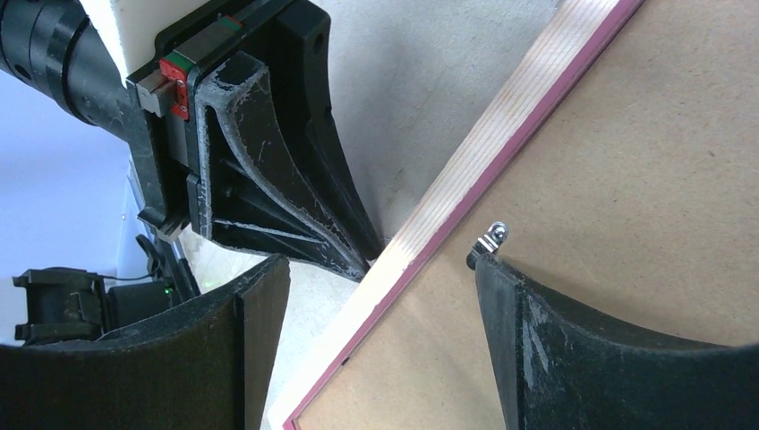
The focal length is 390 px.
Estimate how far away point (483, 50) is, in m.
0.161
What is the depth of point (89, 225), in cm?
64.0
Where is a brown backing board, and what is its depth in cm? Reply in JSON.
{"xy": [623, 197], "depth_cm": 12.5}
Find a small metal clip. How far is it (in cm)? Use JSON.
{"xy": [489, 242], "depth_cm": 15.5}
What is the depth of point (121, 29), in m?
0.096
